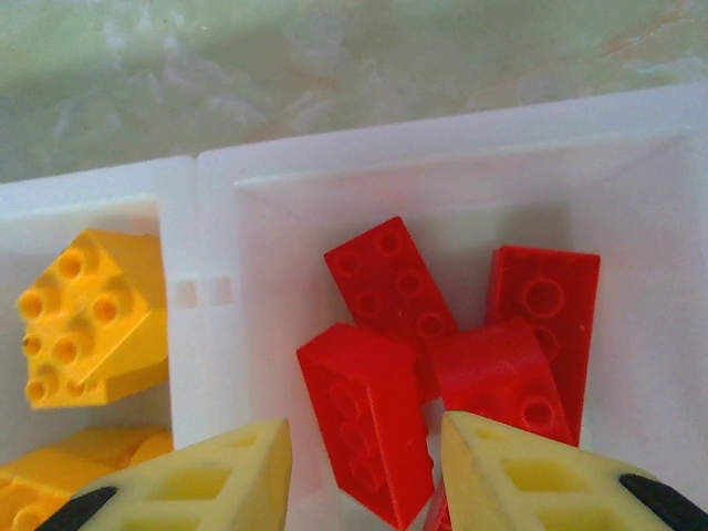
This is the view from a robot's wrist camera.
1. After trading the spots of the red lego seen at (542, 287) and the red plastic brick seen at (357, 371), which way would the red lego seen at (542, 287) have moved in the picture, left or right?
Left
2. For the orange-yellow plastic brick seen at (94, 312) to have a larger x coordinate than the red lego seen at (542, 287), which way must the x-axis increase across the image: right or left?
Left
3. Facing the camera, which way do I nudge the orange-yellow plastic brick seen at (94, 312) so it gets nearer the red plastic brick seen at (357, 371), my left or right?
Left
4. Which of the red lego seen at (542, 287) or the red plastic brick seen at (357, 371) sits with a smaller gap to the image's lower border?
The red plastic brick
